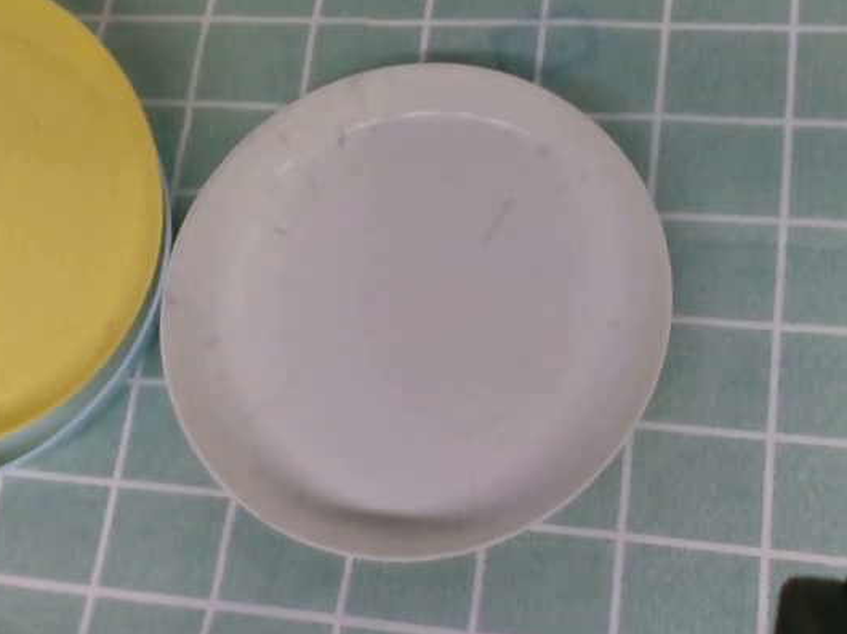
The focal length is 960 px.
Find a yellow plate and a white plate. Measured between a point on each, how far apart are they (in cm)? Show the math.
Yellow plate: at (58, 200), depth: about 40.6 cm
White plate: at (418, 303), depth: about 38.0 cm
Offset across the image: about 15.7 cm
Depth offset = 40.6 - 38.0 = 2.6 cm
Distance = sqrt(offset across the image^2 + depth offset^2) = sqrt(15.7^2 + 2.6^2) = 15.9 cm
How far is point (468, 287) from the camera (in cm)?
37.8
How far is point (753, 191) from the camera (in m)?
0.375
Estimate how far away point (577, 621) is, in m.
0.345
